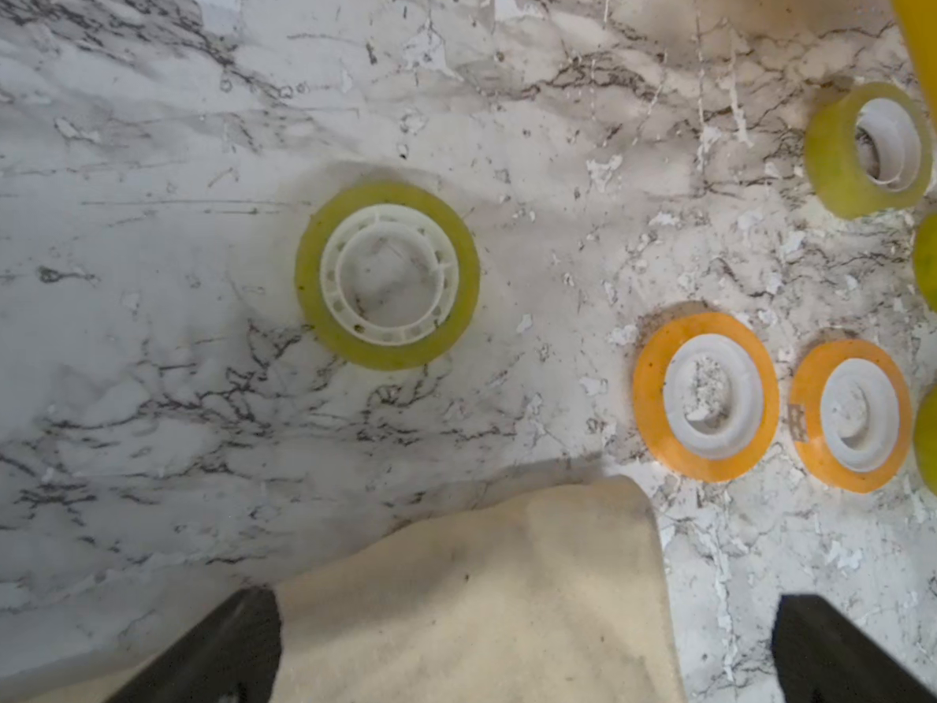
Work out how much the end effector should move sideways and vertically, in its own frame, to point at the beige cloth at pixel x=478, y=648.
Left: 0.013 meters, down: 0.058 meters
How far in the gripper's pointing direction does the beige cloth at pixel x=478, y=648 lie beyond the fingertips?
0.032 meters
